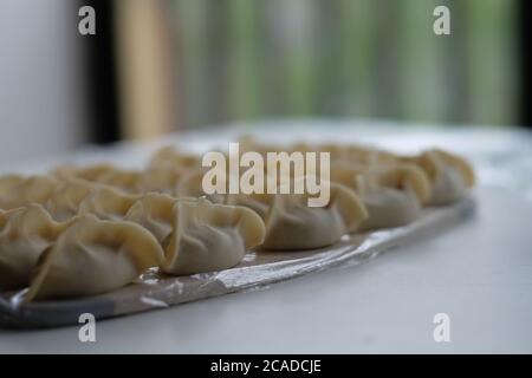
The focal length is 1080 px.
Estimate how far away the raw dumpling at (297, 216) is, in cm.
59.8
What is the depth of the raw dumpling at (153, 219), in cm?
57.0
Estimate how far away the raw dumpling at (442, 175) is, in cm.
71.4
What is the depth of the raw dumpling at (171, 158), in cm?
77.8
